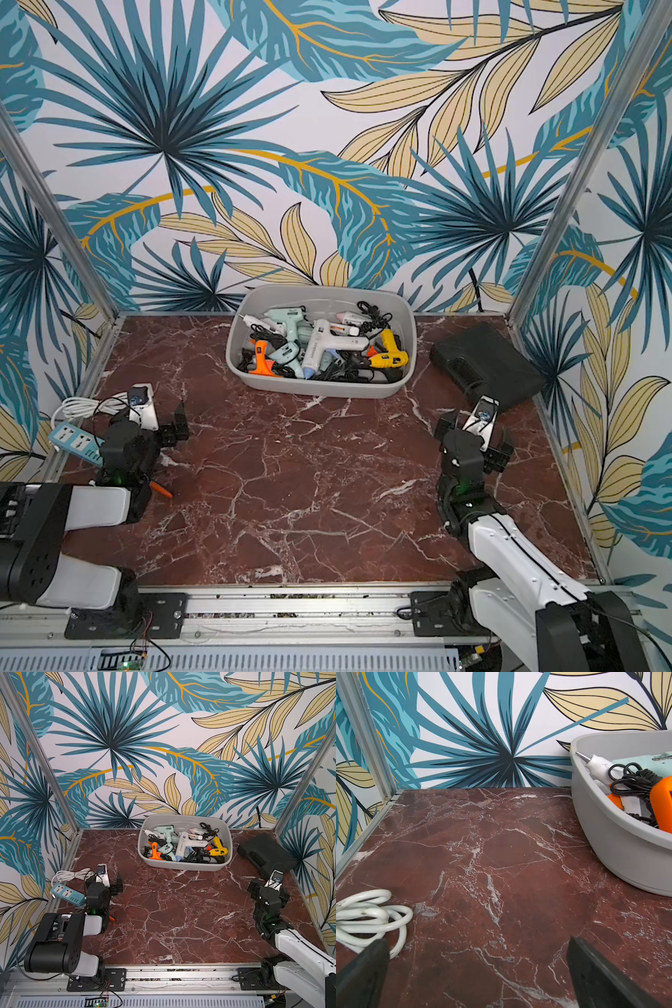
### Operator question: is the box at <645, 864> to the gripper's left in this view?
No

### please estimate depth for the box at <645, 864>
It's about 7.4in away.

